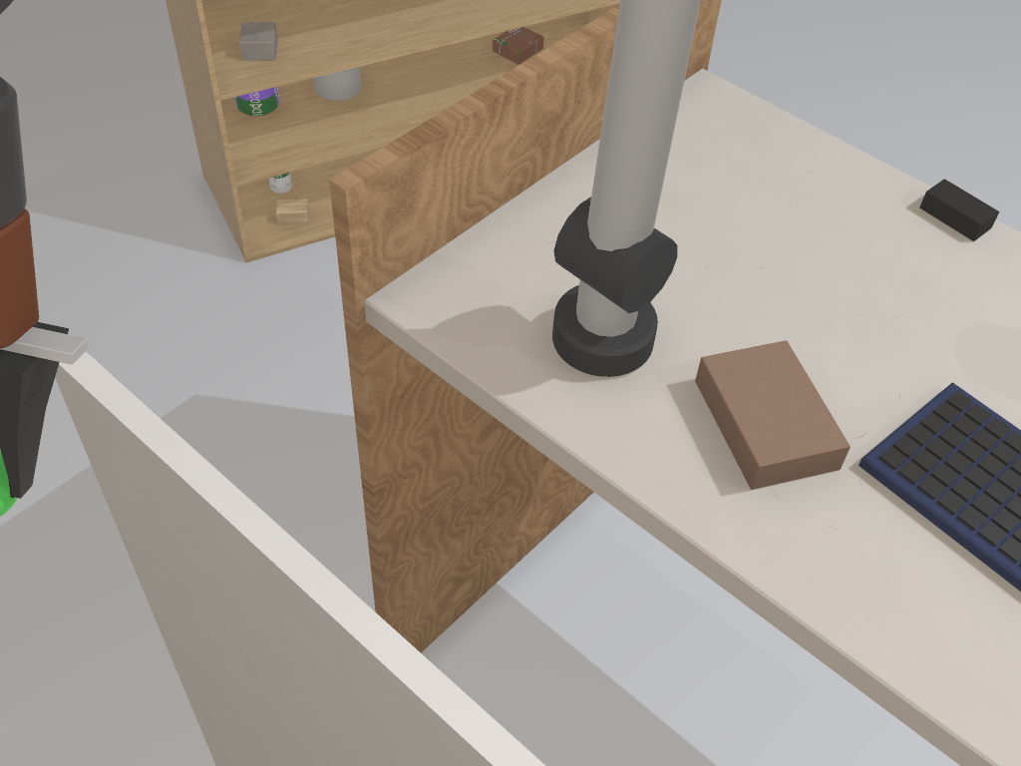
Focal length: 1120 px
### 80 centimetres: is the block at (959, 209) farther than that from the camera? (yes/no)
yes

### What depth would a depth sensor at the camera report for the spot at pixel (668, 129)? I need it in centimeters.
81.8 centimetres

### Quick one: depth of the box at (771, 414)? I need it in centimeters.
92.3 centimetres

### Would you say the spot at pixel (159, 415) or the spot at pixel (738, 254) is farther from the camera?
the spot at pixel (159, 415)

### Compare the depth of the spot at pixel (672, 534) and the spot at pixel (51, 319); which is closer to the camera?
the spot at pixel (672, 534)

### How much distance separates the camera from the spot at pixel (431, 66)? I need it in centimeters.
227.5 centimetres

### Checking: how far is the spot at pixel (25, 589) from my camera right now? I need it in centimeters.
169.0 centimetres

